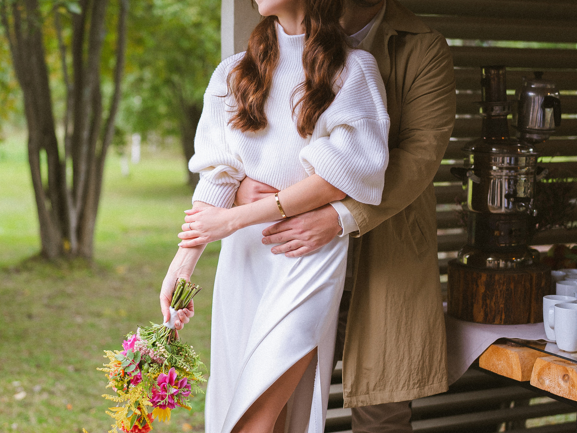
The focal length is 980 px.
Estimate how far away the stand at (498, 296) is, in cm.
266.6
